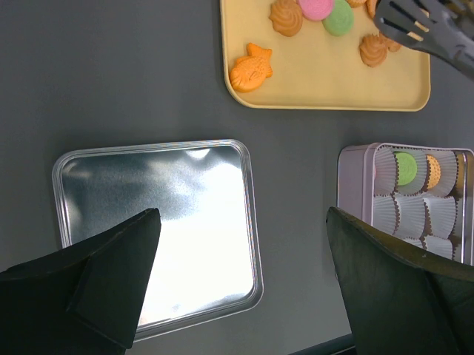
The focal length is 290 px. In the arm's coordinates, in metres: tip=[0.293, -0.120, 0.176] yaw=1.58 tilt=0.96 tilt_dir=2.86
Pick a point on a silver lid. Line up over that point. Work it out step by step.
Silver lid: at (200, 229)
Where the gripper would land: (186, 201)
Error right in the image ≈ 0.016 m
Error up in the image ≈ -0.030 m
Image right, in the arm's axes = (cos(yaw), sin(yaw)) = (cos(1.58), sin(1.58)) = (-0.009, 1.000)
Image up, in the arm's axes = (-sin(yaw), cos(yaw)) = (-1.000, -0.009)
Move = error right × image right + error up × image up = 0.016 × (-0.009, 1.000) + (-0.030) × (-1.000, -0.009) = (0.030, 0.016) m
New position = tip + move = (0.293, -0.120) + (0.030, 0.016) = (0.323, -0.104) m
Distance to move = √(0.030² + 0.016²) = 0.034 m
Lined up before the move (within 0.02 m)? 0.034 ≥ 0.02, so no
